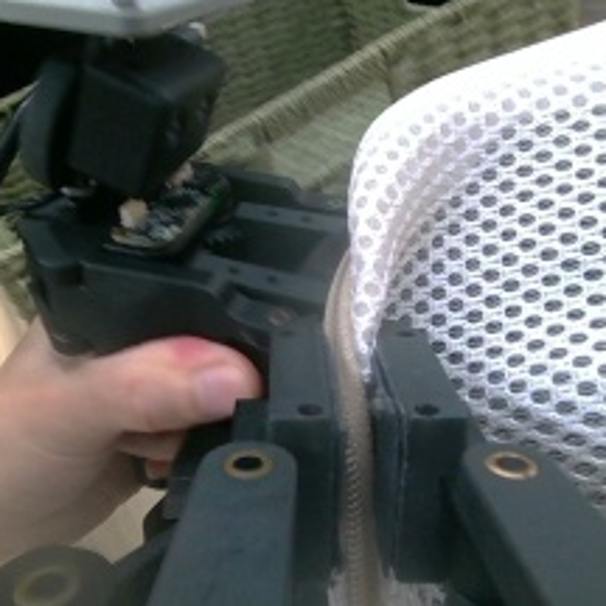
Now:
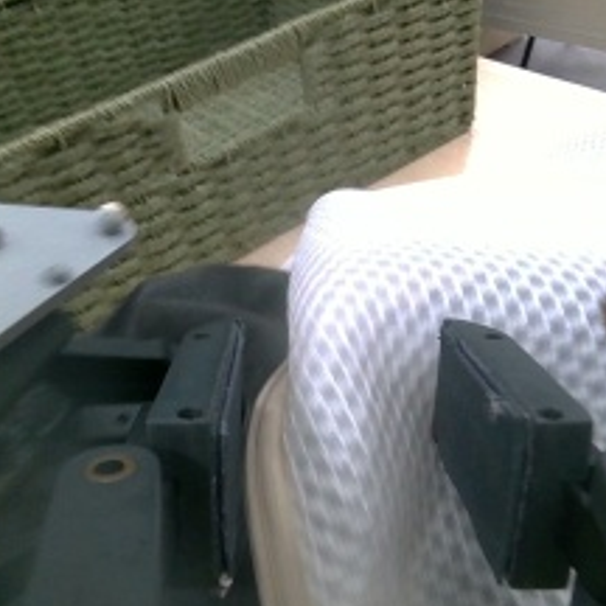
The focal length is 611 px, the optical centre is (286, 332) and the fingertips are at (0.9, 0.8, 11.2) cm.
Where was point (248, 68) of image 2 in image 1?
[336, 94]
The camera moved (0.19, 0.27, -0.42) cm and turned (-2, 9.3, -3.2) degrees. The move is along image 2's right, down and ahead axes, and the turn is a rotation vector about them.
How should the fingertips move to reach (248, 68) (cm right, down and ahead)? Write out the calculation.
Match in image 1: (336, 94)
Lens distortion: small
Without the rotation = (336, 94) rotated by (2, -9.3, 3.2) degrees = (251, 70)
Parallax in x = 251 - 248 = 3 px, too small to triangulate
Estimated depth ≈ 31.8 cm
Right of the camera = (x - centre x) * depth / focal length = (248 - 286) * 31.8 / 611 = -2.0 cm
Down from the camera = (y - centre y) * depth / focal length = (68 - 332) * 31.8 / 611 = -13.7 cm
From the fingertips = (right, down, depth) - fingertips = (-2.0, -13.7, 31.8) - (0.9, 0.8, 11.2) = (-2.9, -14.5, 20.6) cm
Is that point where the fingertips would close? no
